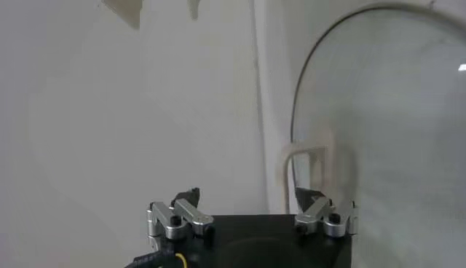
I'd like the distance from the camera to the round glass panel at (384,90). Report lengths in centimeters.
16.6cm
